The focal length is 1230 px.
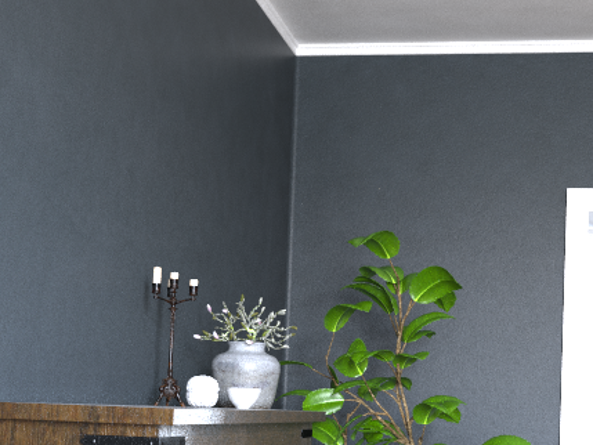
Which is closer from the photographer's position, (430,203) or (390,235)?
(390,235)

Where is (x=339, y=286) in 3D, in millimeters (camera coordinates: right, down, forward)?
(213, 319, 6066)

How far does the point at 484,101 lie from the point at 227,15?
160cm

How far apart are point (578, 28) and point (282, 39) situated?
4.59ft

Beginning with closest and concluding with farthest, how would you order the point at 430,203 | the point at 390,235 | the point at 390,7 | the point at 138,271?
1. the point at 138,271
2. the point at 390,235
3. the point at 390,7
4. the point at 430,203

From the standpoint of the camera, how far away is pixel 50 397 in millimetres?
3277

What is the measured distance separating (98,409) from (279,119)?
10.8ft

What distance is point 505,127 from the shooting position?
6.02 metres

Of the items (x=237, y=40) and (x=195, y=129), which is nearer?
(x=195, y=129)

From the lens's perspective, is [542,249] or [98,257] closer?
[98,257]

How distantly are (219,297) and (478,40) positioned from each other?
2049mm

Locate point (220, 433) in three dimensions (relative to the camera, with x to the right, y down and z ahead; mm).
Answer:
(-210, 580, 3346)

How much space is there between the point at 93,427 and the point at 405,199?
3407 mm

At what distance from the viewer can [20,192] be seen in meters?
3.11

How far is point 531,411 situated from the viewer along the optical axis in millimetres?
5776

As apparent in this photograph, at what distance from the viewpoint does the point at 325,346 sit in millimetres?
6033

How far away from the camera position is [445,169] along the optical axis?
19.8 feet

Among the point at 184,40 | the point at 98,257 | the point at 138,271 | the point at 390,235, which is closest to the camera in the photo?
the point at 98,257

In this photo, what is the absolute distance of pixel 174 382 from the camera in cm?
384

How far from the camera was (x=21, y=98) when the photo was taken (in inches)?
123

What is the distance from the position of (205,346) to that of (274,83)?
1605 millimetres

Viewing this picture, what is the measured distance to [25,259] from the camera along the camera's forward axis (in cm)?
314

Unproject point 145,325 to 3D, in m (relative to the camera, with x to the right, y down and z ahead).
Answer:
(-0.49, 0.34, 4.04)
